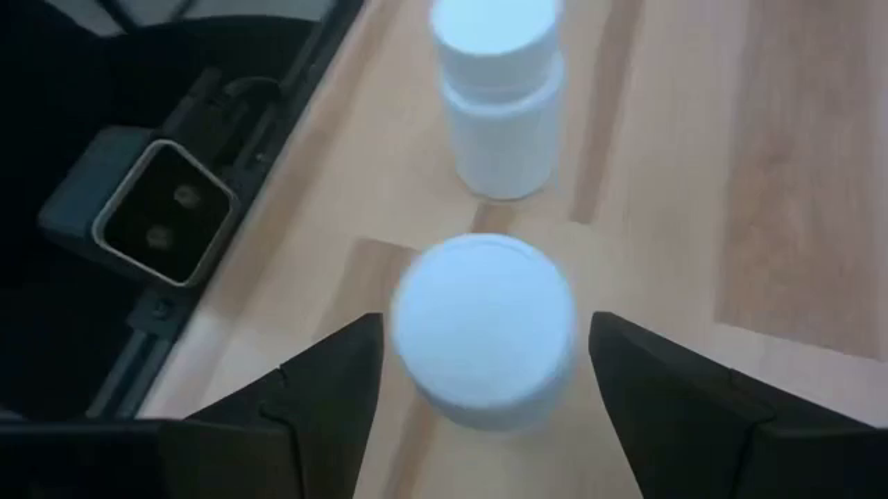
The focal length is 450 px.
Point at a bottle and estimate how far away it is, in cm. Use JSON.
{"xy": [501, 61], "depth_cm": 11.9}
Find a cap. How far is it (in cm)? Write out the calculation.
Pixel: (482, 323)
Edge pixels: (391, 331), (575, 331)
Size in pixels = 575 - 391 = 184 px
True size ≈ 3.5 cm
Distance from the camera = focal length * true size / size in pixels = 450 * 3.5 / 184 = 8.6 cm
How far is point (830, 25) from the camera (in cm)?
18.8
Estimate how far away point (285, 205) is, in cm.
19.5
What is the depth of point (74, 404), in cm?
17.2
